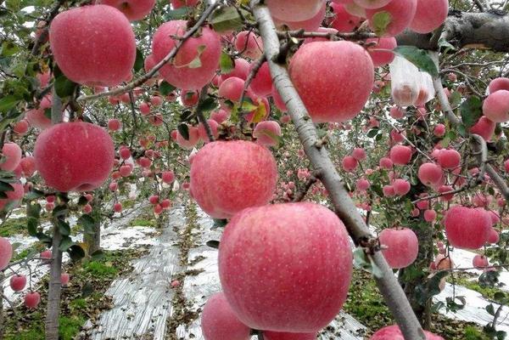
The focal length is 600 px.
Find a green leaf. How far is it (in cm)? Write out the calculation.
Pixel: (418, 59)
Endpoints: (398, 46), (438, 71)
Apparent size = √((438 − 398)² + (71 − 46)²) = 47 px
Actual size ≈ 7.3 cm
Depth = focal length × actual size ÷ apparent size = 600 × 7.3 ÷ 47 = 93.2 cm
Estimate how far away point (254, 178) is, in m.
0.87
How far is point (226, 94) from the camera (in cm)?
121.2
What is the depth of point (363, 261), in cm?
66.0
